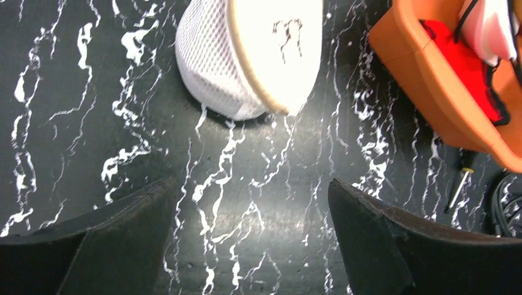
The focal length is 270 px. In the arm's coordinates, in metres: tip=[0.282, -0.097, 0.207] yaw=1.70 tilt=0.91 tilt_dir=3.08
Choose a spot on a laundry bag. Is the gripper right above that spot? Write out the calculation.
Laundry bag: pixel (248, 45)
Going straight down, the gripper lands at: (219, 165)
Error right in the image: about 0.010 m
Error up in the image: about 0.099 m
Image right, in the arm's axes = (cos(yaw), sin(yaw)) = (cos(1.70), sin(1.70)) = (-0.129, 0.992)
Image up, in the arm's axes = (-sin(yaw), cos(yaw)) = (-0.992, -0.129)
Move = error right * image right + error up * image up = 0.010 * (-0.129, 0.992) + 0.099 * (-0.992, -0.129) = (-0.099, -0.003) m
Target = tip + move = (0.282, -0.097) + (-0.099, -0.003) = (0.183, -0.100) m
Length of the move = sqrt((-0.099)^2 + (-0.003)^2) = 0.099 m
Lined up (within 0.02 m)? 0.099 >= 0.02, so no
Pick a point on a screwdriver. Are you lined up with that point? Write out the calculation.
Screwdriver: pixel (468, 162)
Going straight down, the gripper lands at: (219, 165)
Error right in the image: about 0.385 m
Error up in the image: about 0.001 m
Image right, in the arm's axes = (cos(yaw), sin(yaw)) = (cos(1.70), sin(1.70)) = (-0.129, 0.992)
Image up, in the arm's axes = (-sin(yaw), cos(yaw)) = (-0.992, -0.129)
Move = error right * image right + error up * image up = 0.385 * (-0.129, 0.992) + 0.001 * (-0.992, -0.129) = (-0.051, 0.382) m
Target = tip + move = (0.282, -0.097) + (-0.051, 0.382) = (0.231, 0.285) m
Length of the move = sqrt((-0.051)^2 + 0.382^2) = 0.385 m
Lined up (within 0.02 m)? 0.385 >= 0.02, so no
